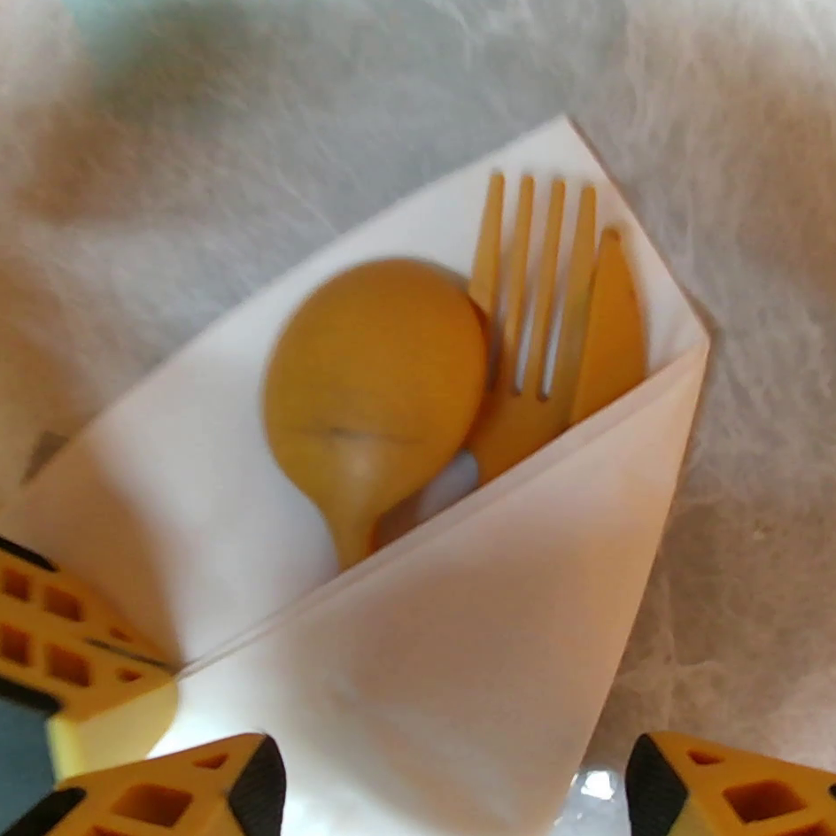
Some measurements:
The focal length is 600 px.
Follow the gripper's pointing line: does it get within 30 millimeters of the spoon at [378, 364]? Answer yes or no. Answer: no
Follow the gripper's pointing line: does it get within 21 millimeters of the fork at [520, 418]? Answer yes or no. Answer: no
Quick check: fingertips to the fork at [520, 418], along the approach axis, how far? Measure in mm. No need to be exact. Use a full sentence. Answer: The approach depth from the fingertips to the fork at [520, 418] is about 34 millimeters.
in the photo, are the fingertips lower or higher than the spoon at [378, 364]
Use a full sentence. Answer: The fingertips are lower in the photo.
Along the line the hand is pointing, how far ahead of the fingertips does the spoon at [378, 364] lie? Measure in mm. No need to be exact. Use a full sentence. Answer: Projected onto the approach axis, the distance from the fingertips to the spoon at [378, 364] comes to 32 millimeters.
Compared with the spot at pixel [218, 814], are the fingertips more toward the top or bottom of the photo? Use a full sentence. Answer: The fingertips are closer to the top edge than the spot at pixel [218, 814].
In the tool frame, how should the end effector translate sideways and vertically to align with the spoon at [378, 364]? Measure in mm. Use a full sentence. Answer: The sideways and vertical offset from the gripper's axis to the spoon at [378, 364] is 12 millimeters left and 54 millimeters up.
